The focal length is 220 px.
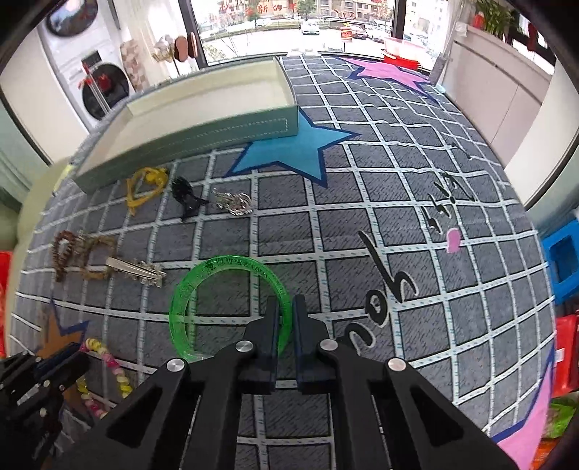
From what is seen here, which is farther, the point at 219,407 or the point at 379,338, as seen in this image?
the point at 379,338

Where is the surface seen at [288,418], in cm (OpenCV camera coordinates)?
(0.3, 9.9, 10.1)

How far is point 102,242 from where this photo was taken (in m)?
0.17

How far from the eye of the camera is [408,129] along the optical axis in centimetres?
20.3

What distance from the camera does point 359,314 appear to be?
126 millimetres

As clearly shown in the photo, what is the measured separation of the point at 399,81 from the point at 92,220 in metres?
0.52

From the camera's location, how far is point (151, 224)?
0.17 meters

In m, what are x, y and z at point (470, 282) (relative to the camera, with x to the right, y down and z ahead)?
(0.142, 0.027, 0.123)

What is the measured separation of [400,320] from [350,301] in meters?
0.04

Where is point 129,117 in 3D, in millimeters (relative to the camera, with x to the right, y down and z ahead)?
(-288, -243, 289)

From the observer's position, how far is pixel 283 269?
0.14 metres

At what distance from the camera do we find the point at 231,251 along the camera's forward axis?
0.499 feet

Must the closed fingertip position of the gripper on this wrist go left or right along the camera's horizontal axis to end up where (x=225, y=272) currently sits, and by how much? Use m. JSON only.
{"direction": "left", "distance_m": 0.040}

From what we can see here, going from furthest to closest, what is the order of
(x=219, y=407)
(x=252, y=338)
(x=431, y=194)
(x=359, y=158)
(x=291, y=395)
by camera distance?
1. (x=359, y=158)
2. (x=431, y=194)
3. (x=291, y=395)
4. (x=252, y=338)
5. (x=219, y=407)

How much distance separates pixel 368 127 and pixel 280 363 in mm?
239

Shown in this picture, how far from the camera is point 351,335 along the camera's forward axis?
12.1 centimetres

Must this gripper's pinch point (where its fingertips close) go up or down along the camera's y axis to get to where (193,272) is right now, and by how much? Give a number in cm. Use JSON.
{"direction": "up", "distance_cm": 2.1}

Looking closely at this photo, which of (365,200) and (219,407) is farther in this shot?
(365,200)

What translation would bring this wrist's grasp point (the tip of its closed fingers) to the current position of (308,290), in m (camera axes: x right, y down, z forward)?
(0.015, -0.009, 0.007)

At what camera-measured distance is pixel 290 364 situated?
11.6 centimetres

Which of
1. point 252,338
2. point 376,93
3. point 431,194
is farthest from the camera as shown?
point 376,93

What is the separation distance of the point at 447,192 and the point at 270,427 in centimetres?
23.0

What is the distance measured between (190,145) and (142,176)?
0.07 meters

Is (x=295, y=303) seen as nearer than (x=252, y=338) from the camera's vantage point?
No

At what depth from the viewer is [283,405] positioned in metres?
0.10

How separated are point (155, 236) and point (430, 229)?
0.22m

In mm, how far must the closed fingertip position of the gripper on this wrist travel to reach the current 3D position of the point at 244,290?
29
